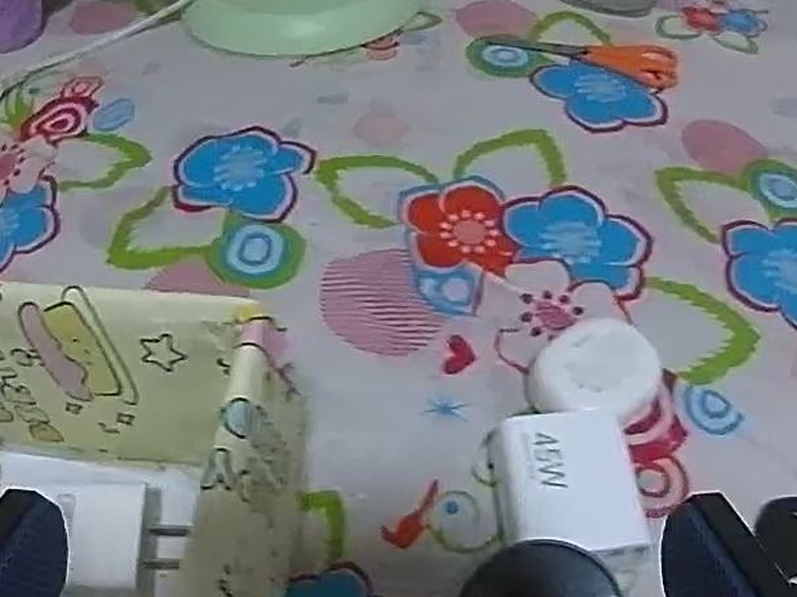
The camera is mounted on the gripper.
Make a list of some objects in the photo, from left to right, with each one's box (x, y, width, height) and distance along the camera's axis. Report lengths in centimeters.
orange scissors: [489, 37, 191, 54], 49.3 cm
white power adapter: [491, 410, 160, 179], 26.5 cm
white round container: [526, 318, 138, 108], 30.4 cm

